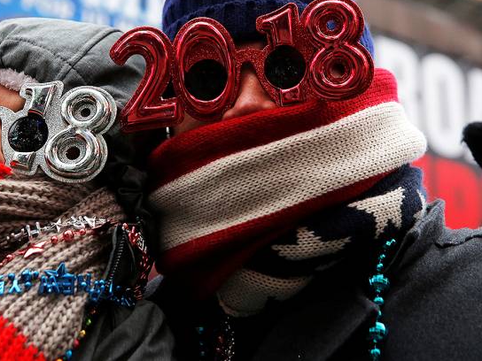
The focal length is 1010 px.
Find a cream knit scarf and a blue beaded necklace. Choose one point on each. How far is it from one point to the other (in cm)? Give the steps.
Cream knit scarf: pixel (283, 194), depth ≈ 72.0 cm
Blue beaded necklace: pixel (375, 331), depth ≈ 69.7 cm
Difference across the image ≈ 11.1 cm
Depth difference = 72.0 - 69.7 = 2.3 cm
Total distance = √(difference across the image² + depth difference²) = √(11.1² + 2.3²) = 11.3 cm
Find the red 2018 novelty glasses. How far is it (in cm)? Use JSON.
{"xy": [219, 63], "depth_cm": 75.7}
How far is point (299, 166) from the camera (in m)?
0.723
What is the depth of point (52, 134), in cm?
73.2
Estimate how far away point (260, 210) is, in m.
0.721
